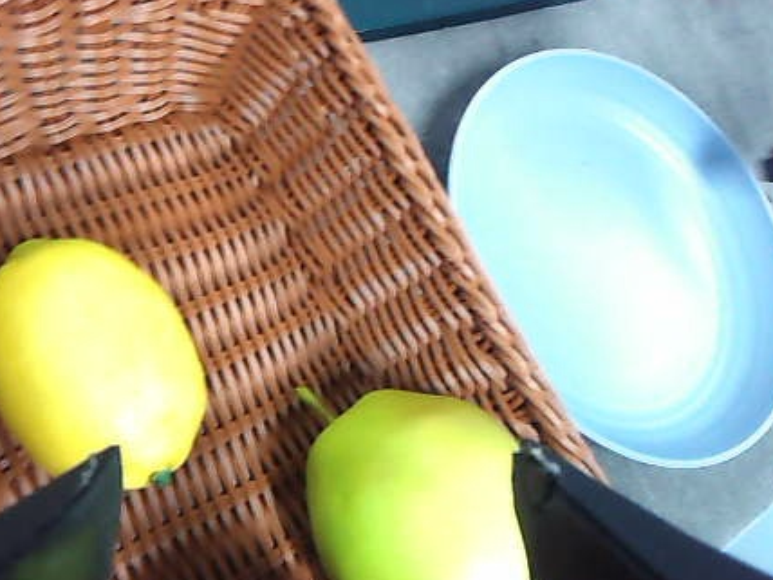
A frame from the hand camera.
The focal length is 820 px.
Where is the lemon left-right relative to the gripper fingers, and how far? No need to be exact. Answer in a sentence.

The lateral offset of the lemon from the gripper fingertips is 6 centimeters to the left.

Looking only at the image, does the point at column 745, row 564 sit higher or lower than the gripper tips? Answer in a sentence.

The point at column 745, row 564 is lower in the image.

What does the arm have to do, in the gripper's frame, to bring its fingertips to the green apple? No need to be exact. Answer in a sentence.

Reaching the green apple means the fingers travel 3 centimeters to the right, 7 centimeters down and 8 centimeters forward.

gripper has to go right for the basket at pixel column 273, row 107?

No.

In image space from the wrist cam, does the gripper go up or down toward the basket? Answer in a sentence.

In the gripper's camera frame, the direction toward the basket is up.

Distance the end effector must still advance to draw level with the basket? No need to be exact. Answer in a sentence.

In the pointing direction, the distance still to close between the jaws and the basket is 20 centimeters.

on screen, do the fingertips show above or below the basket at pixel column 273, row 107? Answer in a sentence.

In the picture, the fingertips are below the basket at pixel column 273, row 107.

